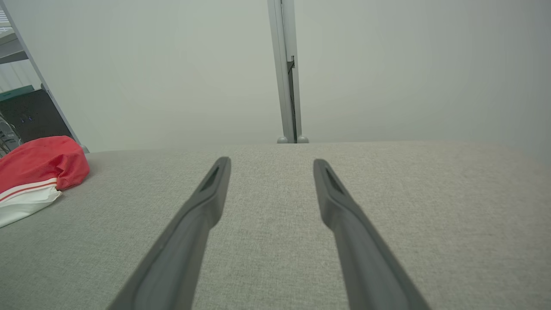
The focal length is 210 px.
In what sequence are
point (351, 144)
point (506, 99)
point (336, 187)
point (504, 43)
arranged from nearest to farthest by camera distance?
point (336, 187) → point (351, 144) → point (504, 43) → point (506, 99)

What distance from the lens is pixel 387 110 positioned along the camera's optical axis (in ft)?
2.022

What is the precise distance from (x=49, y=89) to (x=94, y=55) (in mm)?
335

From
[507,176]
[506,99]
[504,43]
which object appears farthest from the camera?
[506,99]

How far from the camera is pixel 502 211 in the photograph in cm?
22.0

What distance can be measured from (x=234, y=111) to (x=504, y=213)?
2.187 feet

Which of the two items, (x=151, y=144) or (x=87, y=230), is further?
(x=151, y=144)

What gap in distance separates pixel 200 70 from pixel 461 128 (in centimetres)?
80.8

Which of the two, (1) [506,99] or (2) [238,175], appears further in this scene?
(1) [506,99]

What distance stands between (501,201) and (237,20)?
662mm

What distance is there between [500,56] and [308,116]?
0.503 m

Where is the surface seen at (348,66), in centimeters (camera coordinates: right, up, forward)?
(20.7, 24.0, 58.1)

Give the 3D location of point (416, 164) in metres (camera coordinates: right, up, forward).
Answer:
(0.213, -0.018, 0.313)

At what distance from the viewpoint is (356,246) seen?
65mm

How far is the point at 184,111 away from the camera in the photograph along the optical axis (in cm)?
75.9

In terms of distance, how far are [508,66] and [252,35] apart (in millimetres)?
668

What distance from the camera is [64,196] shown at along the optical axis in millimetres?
352

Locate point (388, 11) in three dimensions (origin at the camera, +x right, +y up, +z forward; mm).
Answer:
(278, 344, 501)

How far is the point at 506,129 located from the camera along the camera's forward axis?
22.23 inches

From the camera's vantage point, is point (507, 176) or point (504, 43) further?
point (504, 43)

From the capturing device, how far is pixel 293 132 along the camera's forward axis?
0.728m

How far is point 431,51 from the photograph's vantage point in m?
0.522

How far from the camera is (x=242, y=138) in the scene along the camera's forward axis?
0.767 metres
